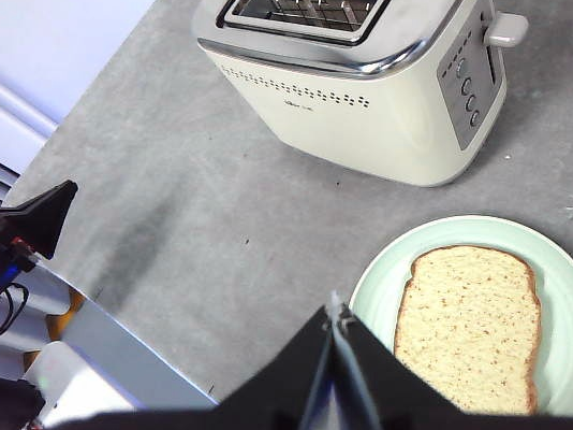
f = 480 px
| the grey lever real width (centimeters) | 2.7 |
